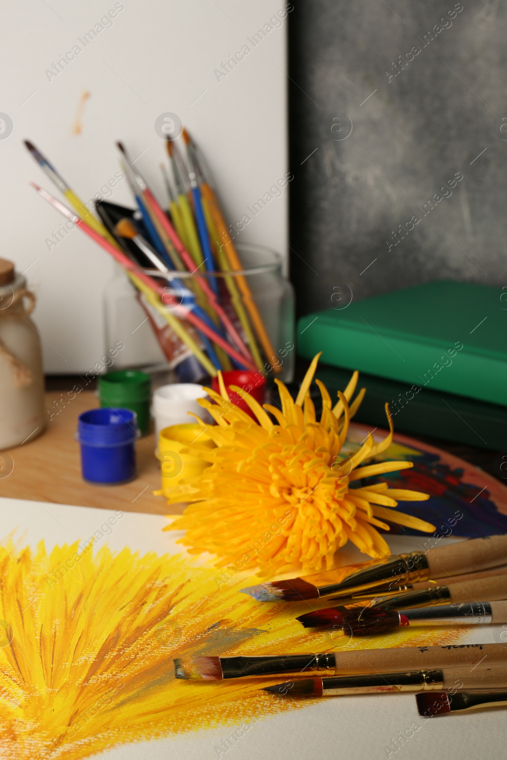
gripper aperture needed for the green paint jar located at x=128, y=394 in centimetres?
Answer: 3.4
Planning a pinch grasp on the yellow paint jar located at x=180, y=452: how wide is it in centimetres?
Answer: 2.9
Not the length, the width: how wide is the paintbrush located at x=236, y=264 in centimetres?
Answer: 0.6
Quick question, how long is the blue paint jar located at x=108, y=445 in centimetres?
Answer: 4.1
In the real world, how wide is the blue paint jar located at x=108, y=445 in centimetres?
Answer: 2.9
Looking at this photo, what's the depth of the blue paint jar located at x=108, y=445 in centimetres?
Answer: 60.7
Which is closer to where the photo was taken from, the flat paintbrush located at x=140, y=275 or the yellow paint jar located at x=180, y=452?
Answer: yellow paint jar
